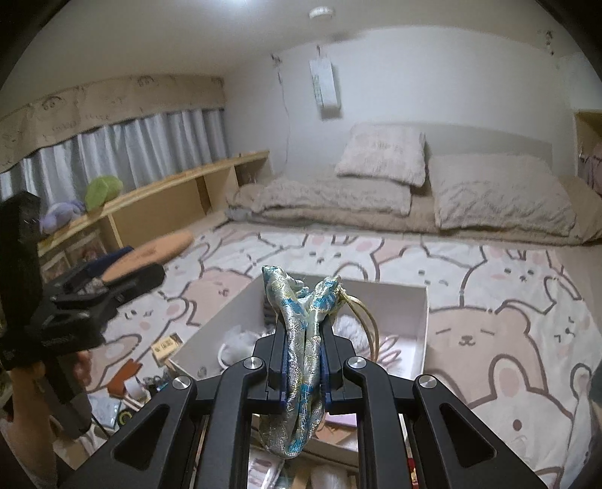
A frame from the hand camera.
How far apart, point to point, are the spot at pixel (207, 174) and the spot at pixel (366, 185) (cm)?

89.5 centimeters

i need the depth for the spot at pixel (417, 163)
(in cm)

82.9 centimeters

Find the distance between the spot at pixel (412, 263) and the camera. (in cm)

59.3 centimeters

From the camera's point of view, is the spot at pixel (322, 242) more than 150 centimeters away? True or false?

False

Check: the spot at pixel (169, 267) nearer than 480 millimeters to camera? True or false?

False

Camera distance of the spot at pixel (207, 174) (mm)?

1203 millimeters

